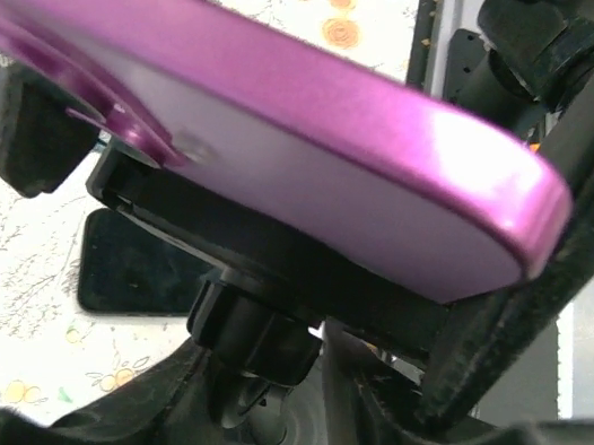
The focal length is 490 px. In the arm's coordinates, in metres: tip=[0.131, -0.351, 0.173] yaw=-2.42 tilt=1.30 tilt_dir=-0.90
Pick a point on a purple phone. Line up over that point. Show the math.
Purple phone: at (311, 139)
Spot straight below the gripper: (238, 408)
Error right in the picture ~ -0.014 m (measured parallel to the ground, though from here the point appears right of the landing spot)
Error up in the picture ~ -0.016 m (measured parallel to the ground, though from here the point appears above the landing spot)
Picture right, in the arm's axes = (cos(yaw), sin(yaw)) = (cos(-2.42), sin(-2.42)) = (-0.751, -0.661)
Picture up, in the arm's axes = (-sin(yaw), cos(yaw)) = (0.661, -0.751)
Move = error right * picture right + error up * picture up = -0.014 * (-0.751, -0.661) + (-0.016) * (0.661, -0.751) = (0.000, 0.021) m
Target = tip + move = (0.131, -0.351) + (0.000, 0.021) = (0.131, -0.330) m
Length of the move = sqrt(0.000**2 + 0.021**2) = 0.021 m
Lined up before moving (within 0.02 m)? 0.021 >= 0.02, so no
